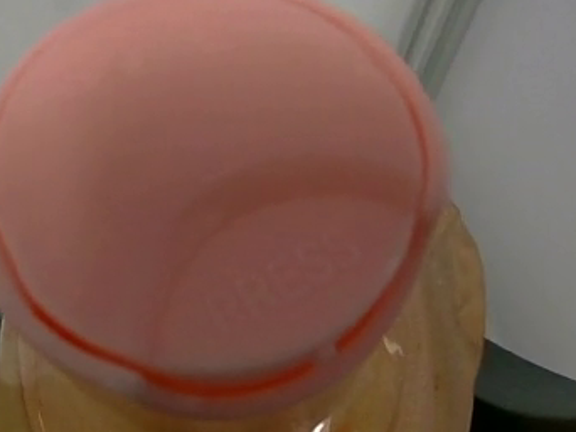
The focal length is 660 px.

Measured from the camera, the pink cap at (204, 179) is 66 millimetres away.
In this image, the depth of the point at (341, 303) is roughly 65 millimetres.
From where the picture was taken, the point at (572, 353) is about 440 millimetres away.
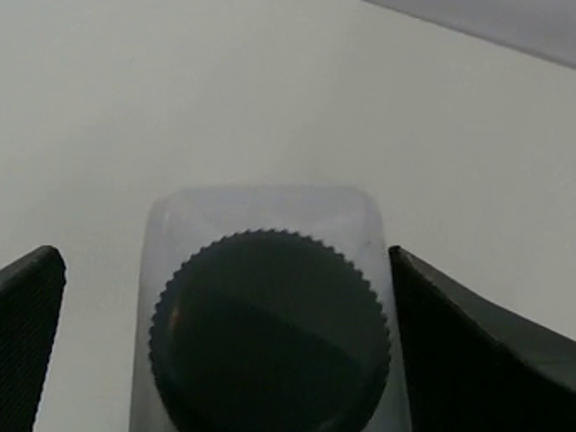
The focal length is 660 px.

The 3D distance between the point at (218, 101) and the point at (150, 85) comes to 39 millimetres.
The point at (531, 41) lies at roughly 356 millimetres from the camera.
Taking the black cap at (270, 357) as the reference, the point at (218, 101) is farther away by 249 millimetres.
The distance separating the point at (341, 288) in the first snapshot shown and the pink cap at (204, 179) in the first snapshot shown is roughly 17 millimetres.
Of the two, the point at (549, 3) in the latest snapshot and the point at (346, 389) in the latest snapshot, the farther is the point at (549, 3) in the latest snapshot.
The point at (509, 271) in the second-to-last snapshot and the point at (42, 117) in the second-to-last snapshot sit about 464 millimetres from each other.
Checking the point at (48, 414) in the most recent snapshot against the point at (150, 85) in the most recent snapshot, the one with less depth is the point at (48, 414) in the most recent snapshot.
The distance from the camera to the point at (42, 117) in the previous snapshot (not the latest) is 66 millimetres.
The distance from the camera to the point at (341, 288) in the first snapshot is 65 millimetres.
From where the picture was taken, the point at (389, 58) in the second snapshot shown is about 362 millimetres away.
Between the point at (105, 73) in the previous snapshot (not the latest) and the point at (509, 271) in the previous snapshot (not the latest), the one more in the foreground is the point at (105, 73) in the previous snapshot (not the latest).
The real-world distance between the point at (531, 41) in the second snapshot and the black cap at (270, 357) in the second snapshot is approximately 313 millimetres.
